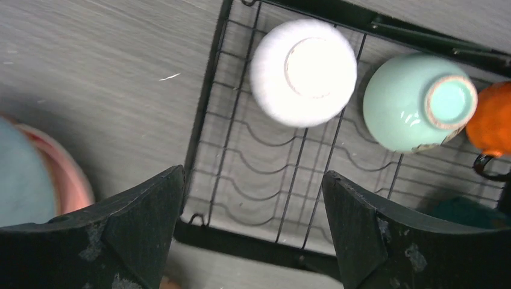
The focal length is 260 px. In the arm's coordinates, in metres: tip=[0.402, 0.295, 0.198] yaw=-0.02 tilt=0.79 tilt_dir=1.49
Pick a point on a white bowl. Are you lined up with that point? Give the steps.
White bowl: at (304, 61)
Where the gripper would land, going straight down: (246, 145)
Error right in the image ≈ 0.050 m
Error up in the image ≈ 0.084 m
Image right, in the arm's axes = (cos(yaw), sin(yaw)) = (cos(-0.02), sin(-0.02)) = (1.000, -0.020)
Image up, in the arm's axes = (-sin(yaw), cos(yaw)) = (0.020, 1.000)
Move = error right · image right + error up · image up = 0.050 · (1.000, -0.020) + 0.084 · (0.020, 1.000) = (0.052, 0.083) m
New position = tip + move = (0.402, 0.295) + (0.052, 0.083) = (0.454, 0.378) m
Length of the move = √(0.052² + 0.083²) = 0.098 m
Lined up (within 0.02 m)? 0.098 ≥ 0.02, so no
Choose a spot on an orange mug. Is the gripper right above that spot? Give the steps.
Orange mug: at (489, 126)
Where the gripper would land, going straight down: (246, 145)
Error right in the image ≈ 0.274 m
Error up in the image ≈ 0.025 m
Image right, in the arm's axes = (cos(yaw), sin(yaw)) = (cos(-0.02), sin(-0.02)) = (1.000, -0.020)
Image up, in the arm's axes = (-sin(yaw), cos(yaw)) = (0.020, 1.000)
Move = error right · image right + error up · image up = 0.274 · (1.000, -0.020) + 0.025 · (0.020, 1.000) = (0.275, 0.020) m
New position = tip + move = (0.402, 0.295) + (0.275, 0.020) = (0.677, 0.315) m
Length of the move = √(0.275² + 0.020²) = 0.276 m
Lined up (within 0.02 m)? 0.276 ≥ 0.02, so no
